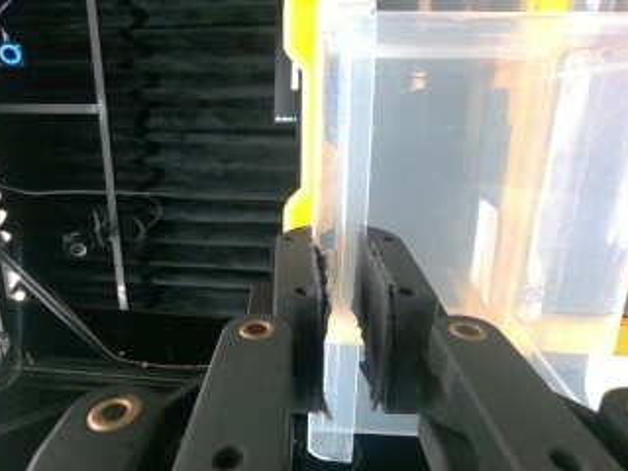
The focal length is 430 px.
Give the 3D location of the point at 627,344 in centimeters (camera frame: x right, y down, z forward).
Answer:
(15.2, 5.3, 21.1)

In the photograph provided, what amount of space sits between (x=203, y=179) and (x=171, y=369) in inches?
37.86

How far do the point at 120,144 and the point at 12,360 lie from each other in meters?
1.09

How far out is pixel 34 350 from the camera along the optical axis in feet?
4.53

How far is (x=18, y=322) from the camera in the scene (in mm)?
1371

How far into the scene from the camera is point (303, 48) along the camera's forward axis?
0.569ft

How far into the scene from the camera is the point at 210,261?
2130 mm

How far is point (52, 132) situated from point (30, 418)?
1365 mm

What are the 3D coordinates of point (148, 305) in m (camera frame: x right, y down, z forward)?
(-0.871, 0.365, 2.201)

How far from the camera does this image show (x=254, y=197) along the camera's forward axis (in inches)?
80.20

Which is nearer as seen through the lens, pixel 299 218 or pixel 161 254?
pixel 299 218

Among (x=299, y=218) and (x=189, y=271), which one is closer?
(x=299, y=218)

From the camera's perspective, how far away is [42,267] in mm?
2157

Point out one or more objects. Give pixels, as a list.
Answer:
- clear drawer (489,197)

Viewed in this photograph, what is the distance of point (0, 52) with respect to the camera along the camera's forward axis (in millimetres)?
1298

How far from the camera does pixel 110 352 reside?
4.539 feet

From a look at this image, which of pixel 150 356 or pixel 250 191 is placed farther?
pixel 250 191

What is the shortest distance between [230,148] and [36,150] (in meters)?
0.96
